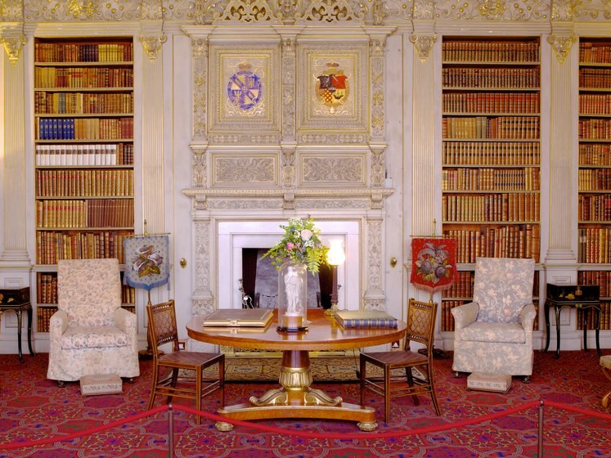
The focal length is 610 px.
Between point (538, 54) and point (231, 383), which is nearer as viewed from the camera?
point (231, 383)

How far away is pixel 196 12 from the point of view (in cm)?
667

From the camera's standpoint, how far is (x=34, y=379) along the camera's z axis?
18.3 feet

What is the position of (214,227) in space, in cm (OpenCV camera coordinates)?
(-101, -1, 677)

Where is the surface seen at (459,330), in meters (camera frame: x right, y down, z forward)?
(1.40, 0.93, 5.64)

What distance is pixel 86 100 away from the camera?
6.78 m

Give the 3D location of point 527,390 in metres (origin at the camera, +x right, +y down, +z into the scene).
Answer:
(1.90, 1.38, 5.31)

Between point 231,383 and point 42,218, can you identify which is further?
point 42,218

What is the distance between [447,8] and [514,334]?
3.64 meters

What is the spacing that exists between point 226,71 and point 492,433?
4.58 m

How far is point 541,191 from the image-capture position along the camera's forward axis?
696 cm

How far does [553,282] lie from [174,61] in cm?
486

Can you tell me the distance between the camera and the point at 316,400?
435 cm

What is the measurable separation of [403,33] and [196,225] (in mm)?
3123

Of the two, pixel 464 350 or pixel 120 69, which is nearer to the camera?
pixel 464 350

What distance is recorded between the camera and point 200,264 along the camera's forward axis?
22.1 ft

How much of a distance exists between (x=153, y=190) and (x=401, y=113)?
2.87m

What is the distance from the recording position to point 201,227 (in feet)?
22.1

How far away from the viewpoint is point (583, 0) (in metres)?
6.94

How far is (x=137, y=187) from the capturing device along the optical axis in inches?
266

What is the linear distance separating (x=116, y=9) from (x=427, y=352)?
16.3 feet
